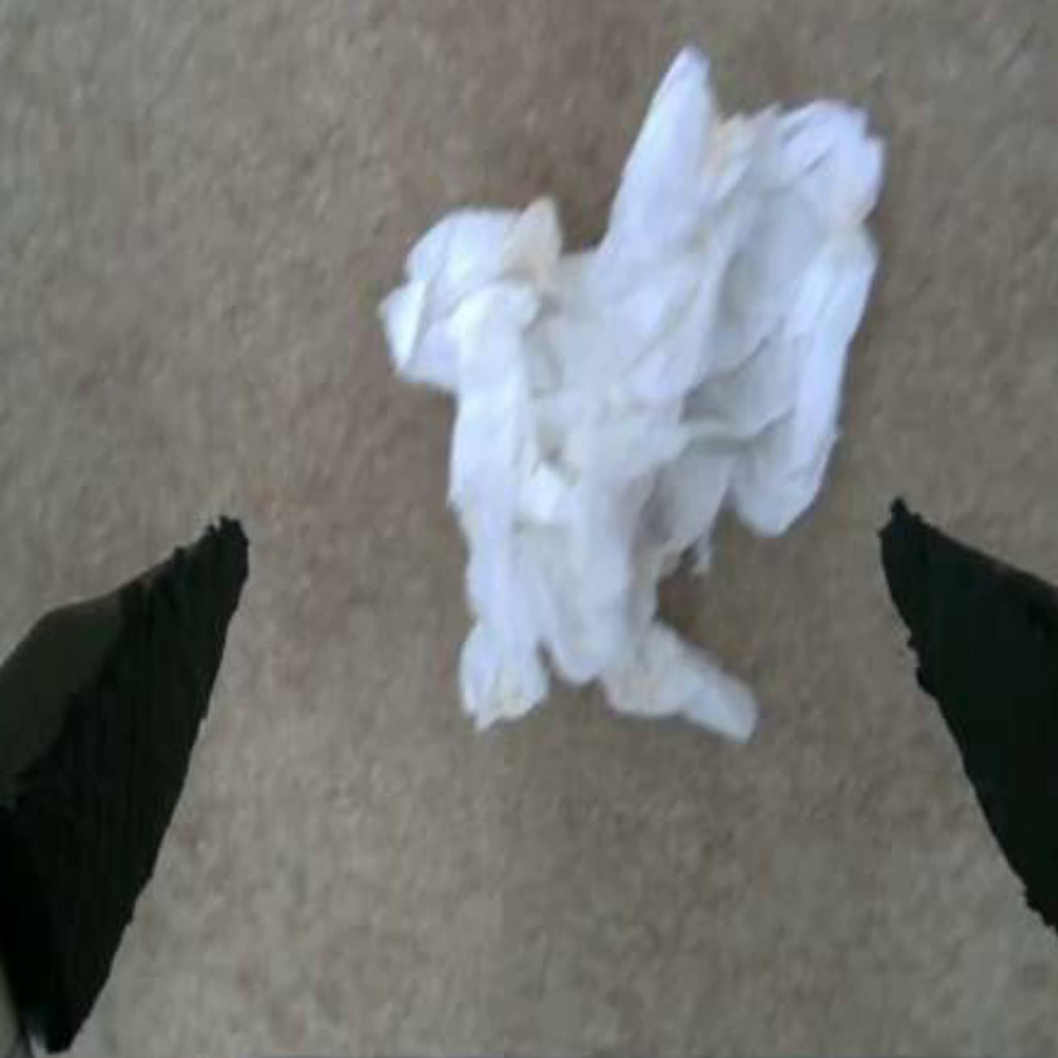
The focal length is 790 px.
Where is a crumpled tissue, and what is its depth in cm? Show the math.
Pixel: (633, 388)
Edge pixels: (387, 340), (833, 447)
Size in pixels = √((833 − 387)² + (447 − 340)²) = 459 px
Real size ≈ 8.3 cm
Distance from the camera = focal length × real size ÷ size in pixels = 790 × 8.3 ÷ 459 = 14.3 cm
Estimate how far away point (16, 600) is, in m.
0.199
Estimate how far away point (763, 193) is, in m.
0.130
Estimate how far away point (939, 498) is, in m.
0.148
